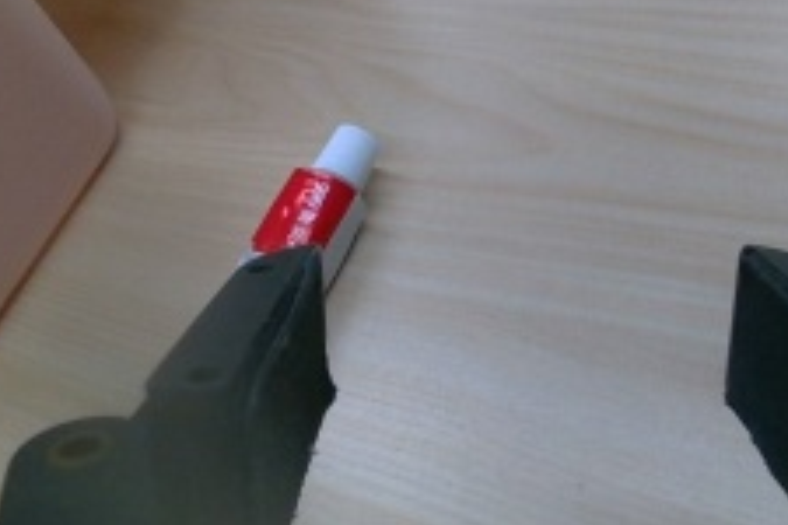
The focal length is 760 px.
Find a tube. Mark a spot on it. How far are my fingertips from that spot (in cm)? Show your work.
Where the fingertips would meet: pixel (524, 295), depth ≈ 11.2 cm
Tube: pixel (313, 215), depth ≈ 19.2 cm
Forward = object depth − fingertip depth = 19.2 − 11.2 = 8.0 cm
Right of the fingertips ≈ -4.7 cm
Down from the fingertips ≈ -1.6 cm
Distance = √(forward² + right² + down²) = √(8.0² + (-4.7)² + (-1.6)²) = 9.4 cm
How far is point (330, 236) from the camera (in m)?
0.194
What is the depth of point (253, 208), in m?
0.222
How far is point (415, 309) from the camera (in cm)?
19.4
